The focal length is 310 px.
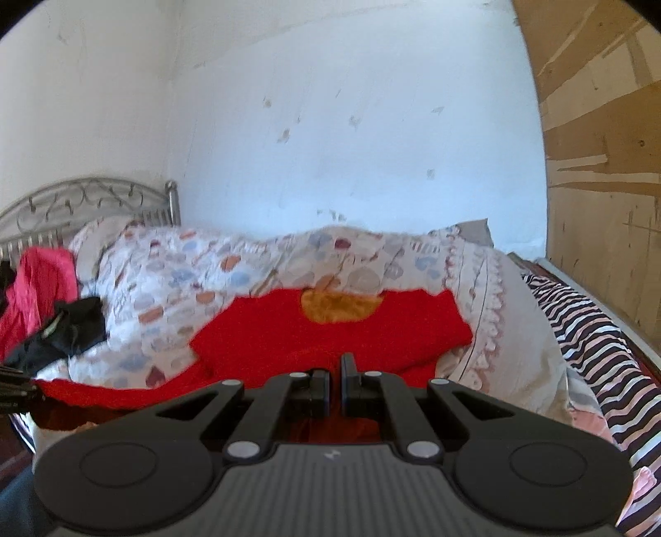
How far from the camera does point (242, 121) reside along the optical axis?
1.614 meters

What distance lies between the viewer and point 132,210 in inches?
62.50

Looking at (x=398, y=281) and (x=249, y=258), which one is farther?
(x=249, y=258)

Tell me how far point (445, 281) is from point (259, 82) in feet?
5.437

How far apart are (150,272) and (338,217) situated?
106.5 centimetres

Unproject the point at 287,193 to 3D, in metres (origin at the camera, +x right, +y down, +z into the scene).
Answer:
(-0.265, -0.529, 1.661)

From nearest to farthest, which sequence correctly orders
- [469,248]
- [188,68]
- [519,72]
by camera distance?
1. [469,248]
2. [519,72]
3. [188,68]

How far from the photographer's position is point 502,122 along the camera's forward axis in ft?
3.845

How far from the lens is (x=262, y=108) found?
155.1 cm

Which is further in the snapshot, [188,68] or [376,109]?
[188,68]

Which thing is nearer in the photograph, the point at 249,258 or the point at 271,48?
the point at 249,258

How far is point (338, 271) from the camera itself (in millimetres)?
703

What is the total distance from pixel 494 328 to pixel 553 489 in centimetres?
46.6

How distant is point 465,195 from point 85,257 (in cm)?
166.1

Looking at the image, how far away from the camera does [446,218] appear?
1419mm

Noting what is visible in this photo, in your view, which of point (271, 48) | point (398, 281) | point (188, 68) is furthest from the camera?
point (188, 68)

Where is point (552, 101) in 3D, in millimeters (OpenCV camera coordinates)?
(954, -813, 893)

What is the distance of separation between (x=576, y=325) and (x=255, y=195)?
1703 mm

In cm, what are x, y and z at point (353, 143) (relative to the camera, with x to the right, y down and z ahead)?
(9.9, -74.2, 146.0)

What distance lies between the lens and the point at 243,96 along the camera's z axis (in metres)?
1.562

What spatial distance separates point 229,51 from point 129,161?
97.9 centimetres

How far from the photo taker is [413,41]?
3.856 ft

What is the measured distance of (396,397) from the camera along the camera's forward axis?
3.15 inches
